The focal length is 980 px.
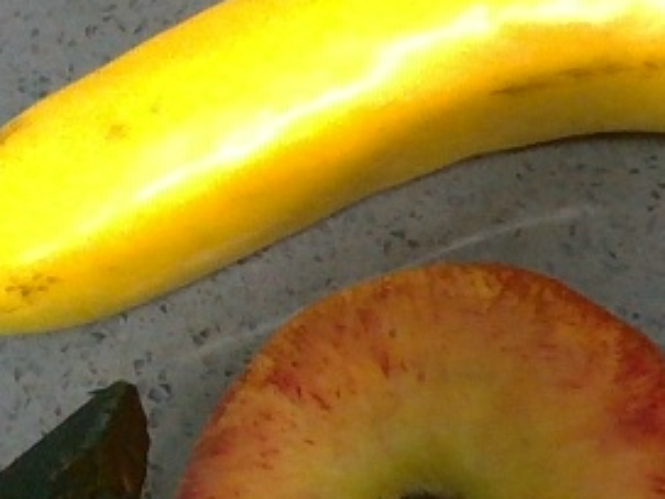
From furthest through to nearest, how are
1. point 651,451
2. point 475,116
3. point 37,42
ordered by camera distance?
1. point 37,42
2. point 475,116
3. point 651,451

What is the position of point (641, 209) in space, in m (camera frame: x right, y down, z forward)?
(0.055, -0.007, 0.168)

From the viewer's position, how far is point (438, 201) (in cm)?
17.6

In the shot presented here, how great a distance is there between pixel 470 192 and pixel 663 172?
0.035m

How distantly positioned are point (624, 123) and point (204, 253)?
72 millimetres

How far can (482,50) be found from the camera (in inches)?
5.75

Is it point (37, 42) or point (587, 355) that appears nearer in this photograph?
point (587, 355)

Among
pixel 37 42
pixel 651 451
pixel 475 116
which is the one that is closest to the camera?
pixel 651 451

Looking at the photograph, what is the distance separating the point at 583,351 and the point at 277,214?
0.068 metres

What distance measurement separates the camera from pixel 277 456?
0.102m

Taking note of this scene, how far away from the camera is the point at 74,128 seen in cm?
15.5

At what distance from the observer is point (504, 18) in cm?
14.6

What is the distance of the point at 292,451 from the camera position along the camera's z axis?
0.333 ft

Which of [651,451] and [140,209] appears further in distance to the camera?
[140,209]

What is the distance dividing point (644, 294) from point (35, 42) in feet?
0.438

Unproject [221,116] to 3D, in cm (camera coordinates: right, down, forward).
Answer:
(-1.7, -2.0, 15.1)

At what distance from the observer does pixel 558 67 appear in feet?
0.478

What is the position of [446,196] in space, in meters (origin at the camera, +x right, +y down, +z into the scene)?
(0.021, -0.010, 0.176)

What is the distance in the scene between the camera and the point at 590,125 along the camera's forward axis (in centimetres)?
15.9

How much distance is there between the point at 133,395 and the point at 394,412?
26mm

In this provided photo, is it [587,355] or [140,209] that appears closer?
[587,355]

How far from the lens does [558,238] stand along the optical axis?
0.169 metres

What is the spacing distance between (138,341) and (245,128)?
4.9 cm
